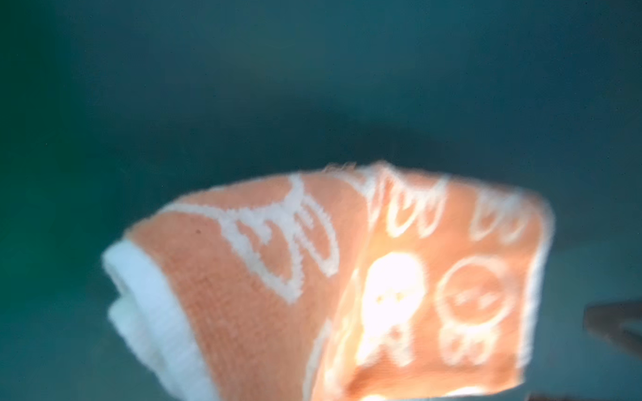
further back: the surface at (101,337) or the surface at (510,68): The surface at (510,68)
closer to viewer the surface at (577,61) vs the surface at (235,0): The surface at (235,0)
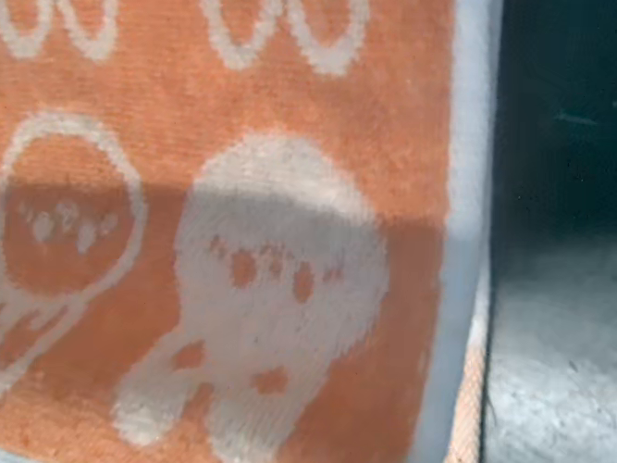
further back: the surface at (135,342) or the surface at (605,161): The surface at (135,342)
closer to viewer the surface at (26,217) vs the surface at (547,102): The surface at (547,102)
